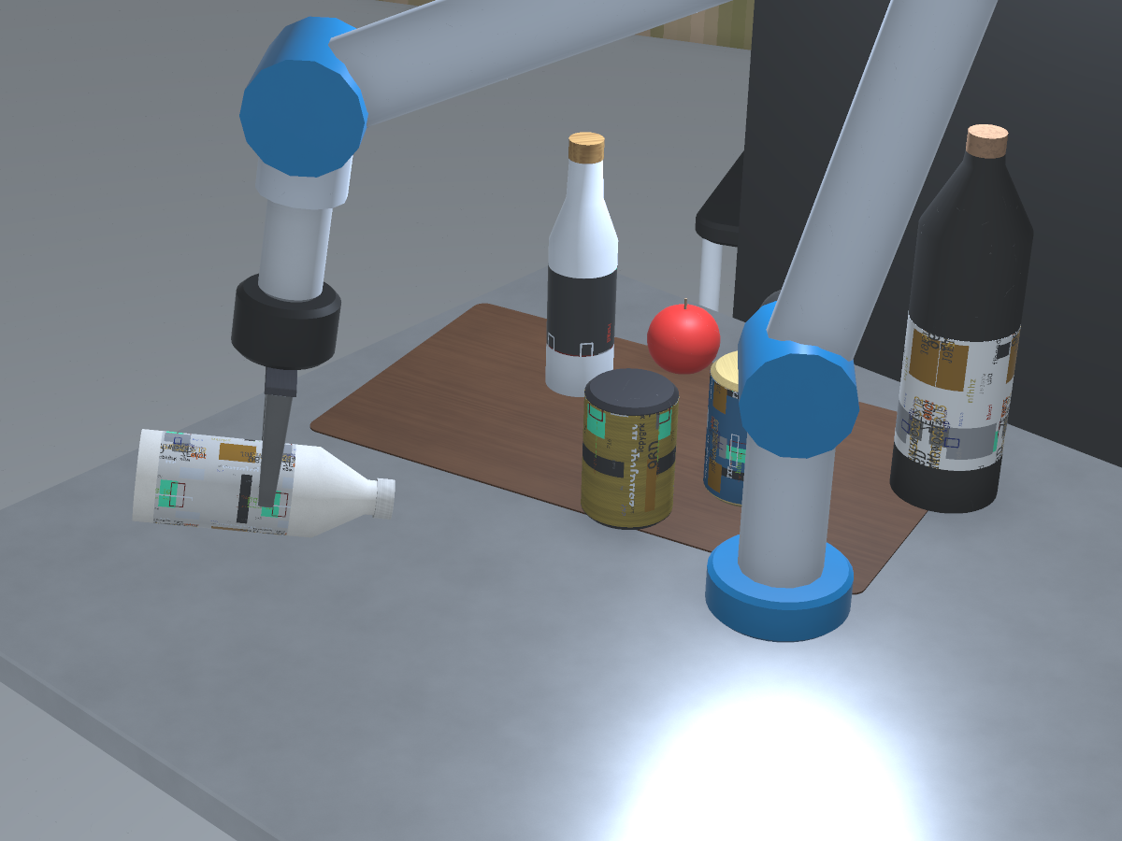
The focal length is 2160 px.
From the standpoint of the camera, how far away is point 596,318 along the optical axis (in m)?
1.868

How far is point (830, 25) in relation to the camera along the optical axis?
2.229m

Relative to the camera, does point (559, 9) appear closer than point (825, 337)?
Yes

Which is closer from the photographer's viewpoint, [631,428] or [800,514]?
[800,514]

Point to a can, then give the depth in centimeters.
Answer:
(629, 449), 166.8 centimeters

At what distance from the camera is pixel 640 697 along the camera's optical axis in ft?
4.967

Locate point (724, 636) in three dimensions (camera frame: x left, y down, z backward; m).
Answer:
(-0.120, 0.159, -1.583)

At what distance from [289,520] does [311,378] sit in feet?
1.201

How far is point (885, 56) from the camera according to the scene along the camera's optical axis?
4.568ft

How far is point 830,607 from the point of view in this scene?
1.569 metres

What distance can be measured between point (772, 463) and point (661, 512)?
0.646 ft

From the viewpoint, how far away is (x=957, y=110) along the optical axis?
2.161 metres

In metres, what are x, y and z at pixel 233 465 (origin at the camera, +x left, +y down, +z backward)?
(0.237, 0.033, -1.564)

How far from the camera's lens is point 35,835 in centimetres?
246.7

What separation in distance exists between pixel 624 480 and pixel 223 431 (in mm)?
372

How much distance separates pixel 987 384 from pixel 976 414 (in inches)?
1.05

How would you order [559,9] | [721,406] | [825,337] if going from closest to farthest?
[559,9] → [825,337] → [721,406]

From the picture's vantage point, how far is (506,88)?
4678mm
